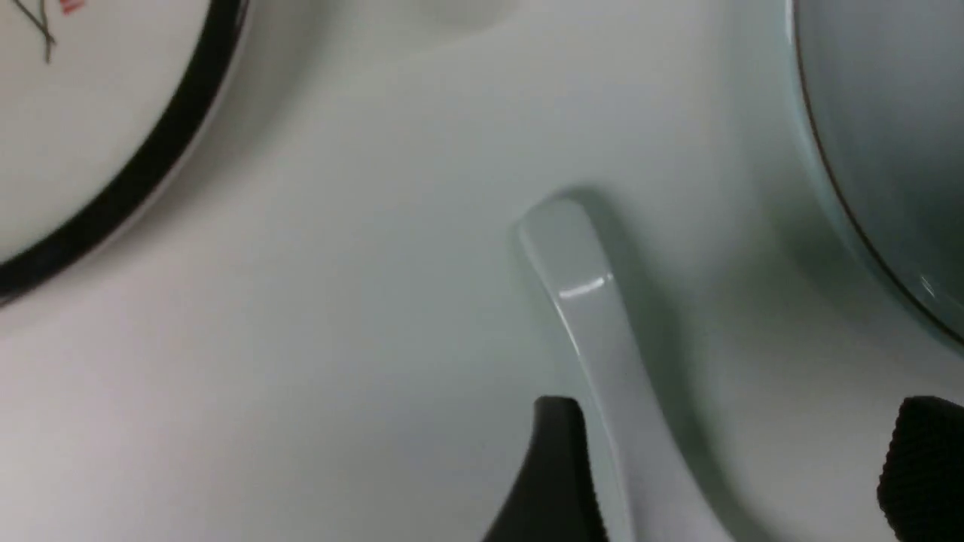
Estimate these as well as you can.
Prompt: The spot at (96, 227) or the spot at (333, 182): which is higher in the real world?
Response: The spot at (96, 227) is higher.

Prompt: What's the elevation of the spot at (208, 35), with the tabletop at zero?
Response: Its height is 0.9 in.

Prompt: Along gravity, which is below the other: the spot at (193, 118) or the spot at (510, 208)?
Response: It's the spot at (510, 208).

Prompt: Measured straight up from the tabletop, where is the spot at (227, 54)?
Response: It's 0.9 in up.

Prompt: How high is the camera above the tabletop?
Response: The camera is at 6.4 in.

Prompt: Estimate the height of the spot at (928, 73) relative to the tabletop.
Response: It's 0.6 in up.

